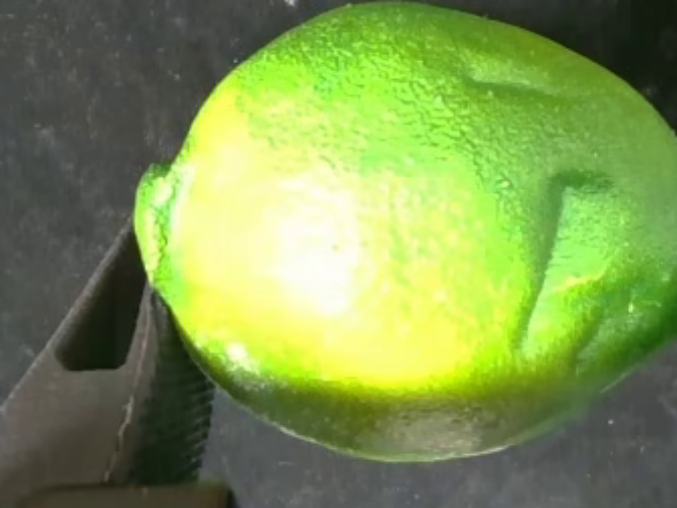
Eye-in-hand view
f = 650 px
how wide is the green fruit, more than 3 cm? Write 1 for yes and 0 for no.
1

I want to know how far the green fruit is from the camera. Roughly is fine.
The camera is 7 cm from the green fruit.

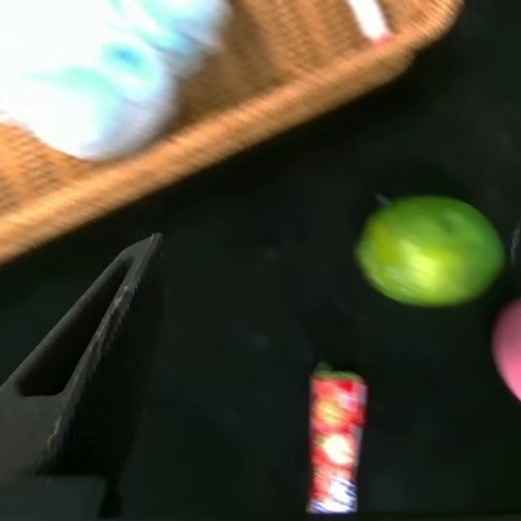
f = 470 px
I want to know how far the green fruit is from the camera. Roughly is fine.
The camera is 25 cm from the green fruit.

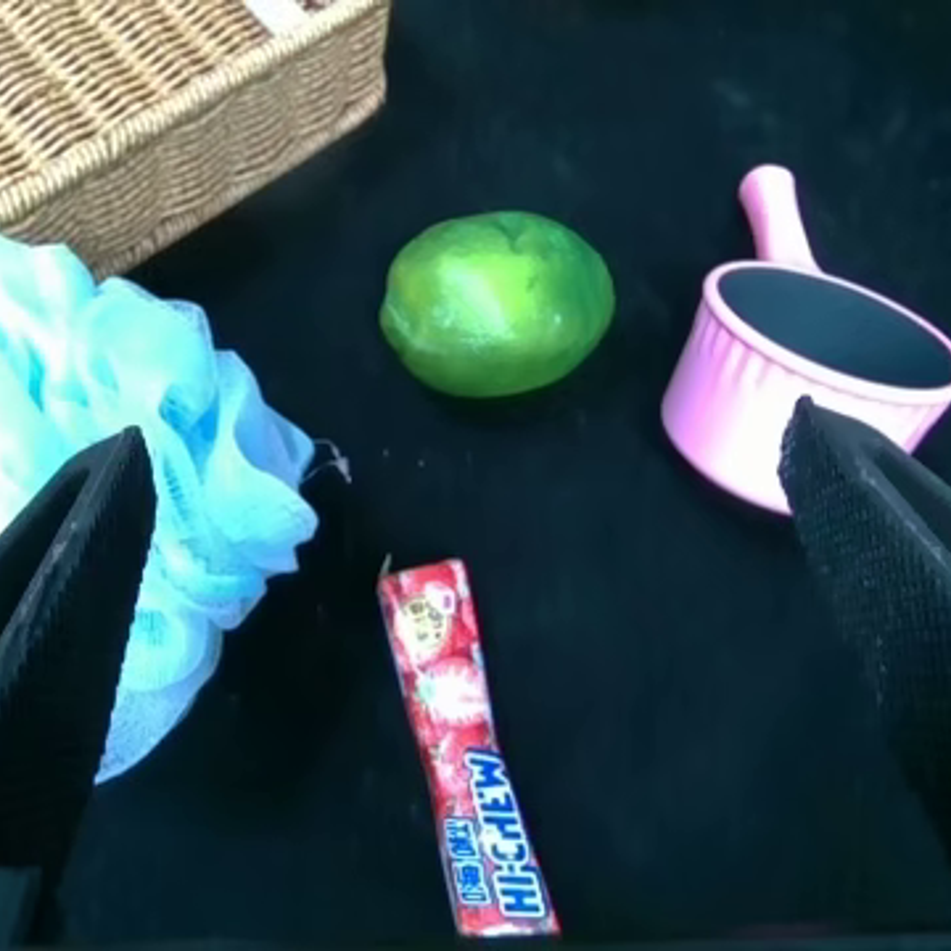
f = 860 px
I want to know how far the green fruit is from the camera. Roughly is fine.
The camera is 28 cm from the green fruit.

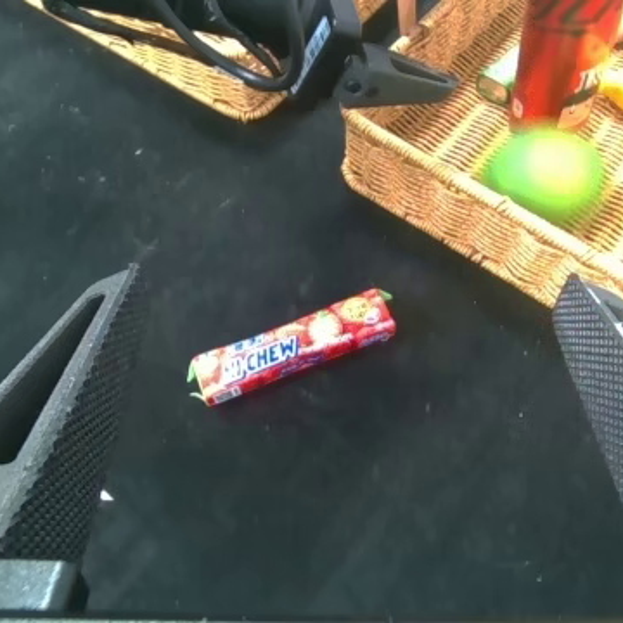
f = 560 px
I want to know how far the candy is from the camera. Roughly is fine.
The camera is 34 cm from the candy.

